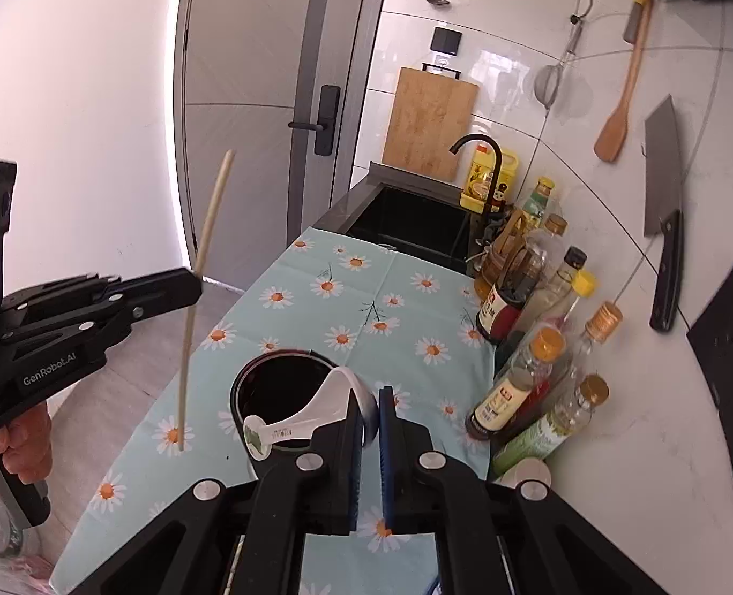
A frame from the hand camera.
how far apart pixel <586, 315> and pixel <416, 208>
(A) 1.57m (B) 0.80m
(B)
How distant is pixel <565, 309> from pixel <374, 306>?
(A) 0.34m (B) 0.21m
(A)
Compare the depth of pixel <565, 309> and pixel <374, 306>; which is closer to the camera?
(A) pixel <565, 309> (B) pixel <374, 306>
(A)
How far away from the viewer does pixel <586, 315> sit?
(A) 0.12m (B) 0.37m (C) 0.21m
(B)
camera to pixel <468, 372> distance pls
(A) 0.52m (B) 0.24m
(A)
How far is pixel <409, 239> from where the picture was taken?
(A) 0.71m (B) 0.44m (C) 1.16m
(C)
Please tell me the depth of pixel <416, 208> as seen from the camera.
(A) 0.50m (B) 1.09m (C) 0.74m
(B)
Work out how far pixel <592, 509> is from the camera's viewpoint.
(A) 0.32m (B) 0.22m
(B)
